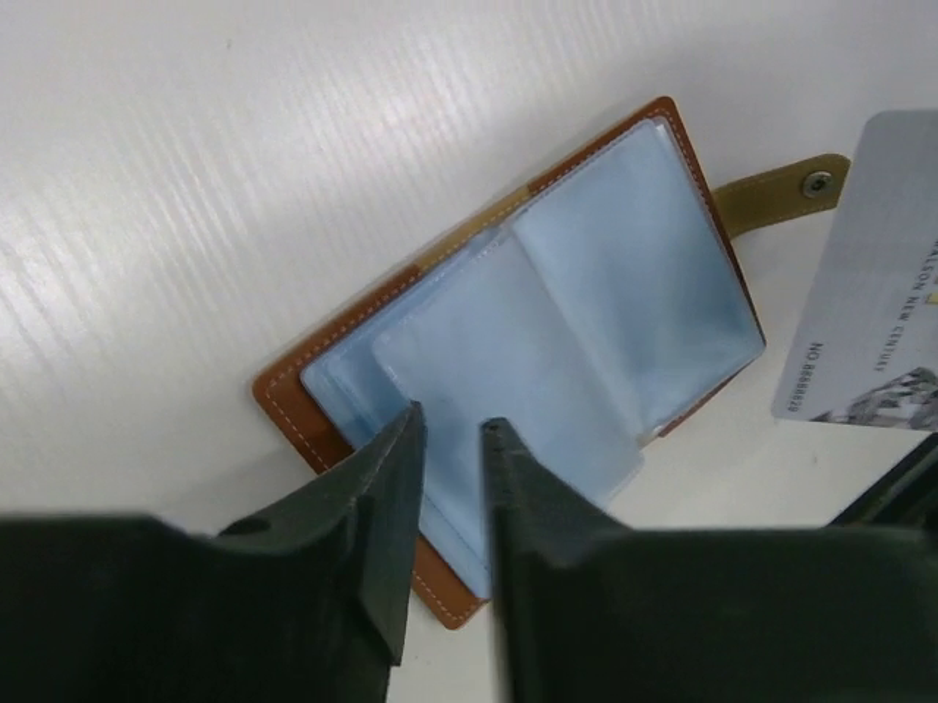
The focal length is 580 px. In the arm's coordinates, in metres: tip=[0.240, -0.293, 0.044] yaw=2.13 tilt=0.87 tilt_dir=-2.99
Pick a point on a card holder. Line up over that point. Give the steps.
Card holder: pixel (607, 255)
Where the gripper would land: (423, 417)
Offset right in the image ≈ 0.061 m
Offset up in the image ≈ 0.048 m
Image right, in the arm's axes = (cos(yaw), sin(yaw)) = (cos(2.13), sin(2.13)) = (-0.531, 0.848)
Image up, in the arm's axes = (-sin(yaw), cos(yaw)) = (-0.848, -0.531)
Move = offset right × image right + offset up × image up = 0.061 × (-0.531, 0.848) + 0.048 × (-0.848, -0.531) = (-0.073, 0.026) m
New position = tip + move = (0.240, -0.293) + (-0.073, 0.026) = (0.167, -0.267) m
Distance to move = √((-0.073)² + 0.026²) = 0.077 m
Already lined up (within 0.02 m)? 0.077 ≥ 0.02, so no
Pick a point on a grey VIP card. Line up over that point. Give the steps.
Grey VIP card: pixel (861, 366)
Where the gripper would land: (423, 417)
Offset right in the image ≈ 0.099 m
Offset up in the image ≈ 0.016 m
Image right, in the arm's axes = (cos(yaw), sin(yaw)) = (cos(2.13), sin(2.13)) = (-0.531, 0.848)
Image up, in the arm's axes = (-sin(yaw), cos(yaw)) = (-0.848, -0.531)
Move = offset right × image right + offset up × image up = 0.099 × (-0.531, 0.848) + 0.016 × (-0.848, -0.531) = (-0.066, 0.075) m
New position = tip + move = (0.240, -0.293) + (-0.066, 0.075) = (0.174, -0.218) m
Distance to move = √((-0.066)² + 0.075²) = 0.100 m
Already lined up (within 0.02 m)? 0.100 ≥ 0.02, so no
